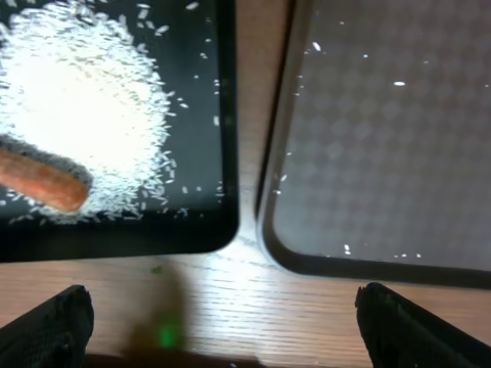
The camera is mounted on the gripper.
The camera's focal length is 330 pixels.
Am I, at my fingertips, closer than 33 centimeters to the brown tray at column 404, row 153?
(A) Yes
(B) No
A
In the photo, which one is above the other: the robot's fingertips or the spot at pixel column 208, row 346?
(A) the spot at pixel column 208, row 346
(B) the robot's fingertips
B
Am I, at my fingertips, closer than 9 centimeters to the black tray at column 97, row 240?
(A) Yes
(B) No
B
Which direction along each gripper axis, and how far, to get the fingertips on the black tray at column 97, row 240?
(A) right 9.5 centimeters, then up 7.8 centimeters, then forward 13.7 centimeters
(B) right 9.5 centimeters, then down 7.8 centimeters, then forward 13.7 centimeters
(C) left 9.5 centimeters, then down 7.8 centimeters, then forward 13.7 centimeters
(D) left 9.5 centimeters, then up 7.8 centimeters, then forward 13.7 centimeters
C
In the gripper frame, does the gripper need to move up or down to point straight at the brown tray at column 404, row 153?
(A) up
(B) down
B
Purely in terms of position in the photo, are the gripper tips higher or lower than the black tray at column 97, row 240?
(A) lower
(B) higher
A
